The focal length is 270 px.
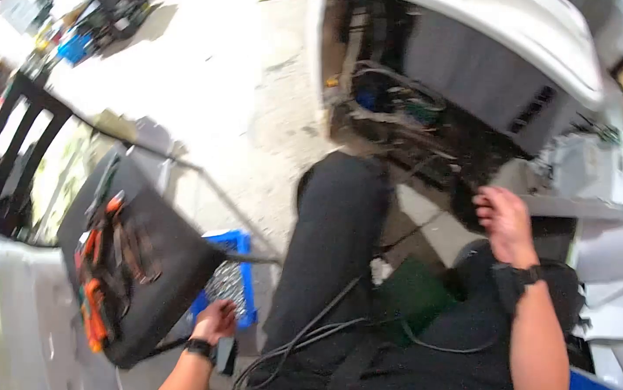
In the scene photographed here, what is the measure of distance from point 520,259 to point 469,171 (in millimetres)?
449

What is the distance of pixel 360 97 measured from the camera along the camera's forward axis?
2.228ft

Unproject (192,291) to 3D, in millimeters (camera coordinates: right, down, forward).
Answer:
(-216, 171, 433)

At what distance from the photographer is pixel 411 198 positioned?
82.1 centimetres

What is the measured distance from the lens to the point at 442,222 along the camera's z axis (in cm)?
81.7

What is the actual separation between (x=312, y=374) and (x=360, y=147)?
68.9cm

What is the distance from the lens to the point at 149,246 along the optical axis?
1.411ft

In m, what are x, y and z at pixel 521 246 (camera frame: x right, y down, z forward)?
(0.293, 0.064, 0.286)

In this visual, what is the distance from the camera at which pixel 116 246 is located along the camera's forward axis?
0.439 m

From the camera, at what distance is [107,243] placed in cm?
43.9

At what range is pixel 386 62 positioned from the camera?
0.493 m

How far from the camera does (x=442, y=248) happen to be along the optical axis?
774 millimetres

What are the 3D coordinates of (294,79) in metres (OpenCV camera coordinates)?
(-0.067, -0.460, 1.008)

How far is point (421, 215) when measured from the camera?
0.816 metres
